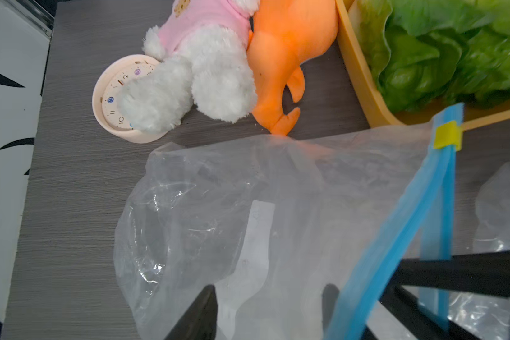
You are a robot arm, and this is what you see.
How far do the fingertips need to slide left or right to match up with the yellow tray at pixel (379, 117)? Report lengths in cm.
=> It's 13.1 cm right.
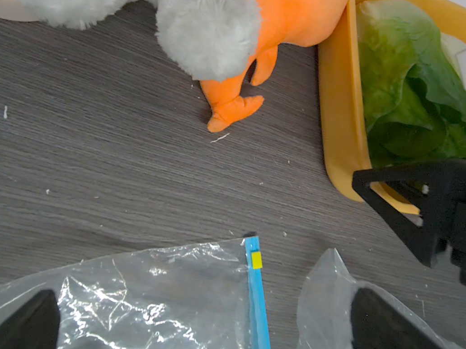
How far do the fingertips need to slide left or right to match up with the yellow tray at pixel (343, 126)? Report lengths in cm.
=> It's 14.4 cm right.
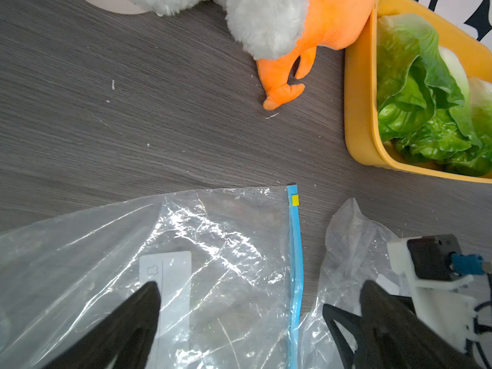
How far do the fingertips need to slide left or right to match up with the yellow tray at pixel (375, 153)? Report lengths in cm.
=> It's 15.8 cm right.
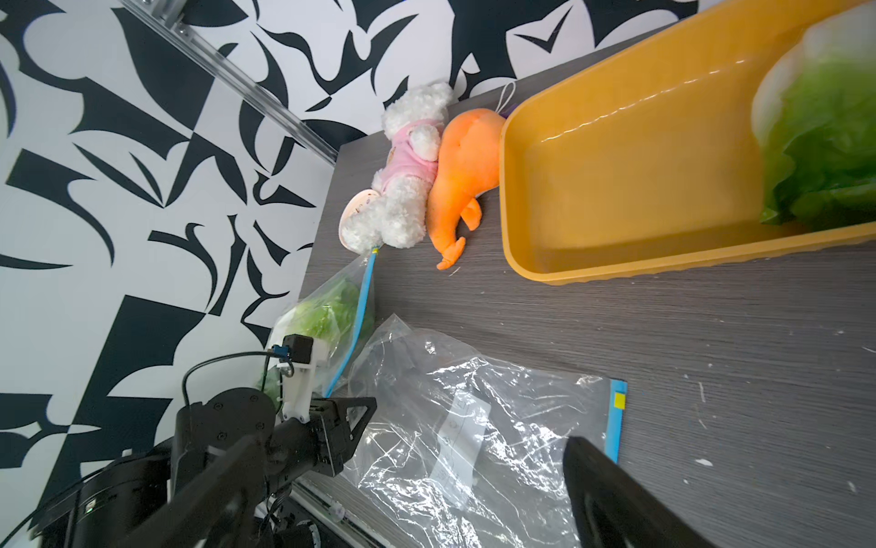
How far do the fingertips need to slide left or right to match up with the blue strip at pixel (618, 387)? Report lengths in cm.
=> It's 20.6 cm right.
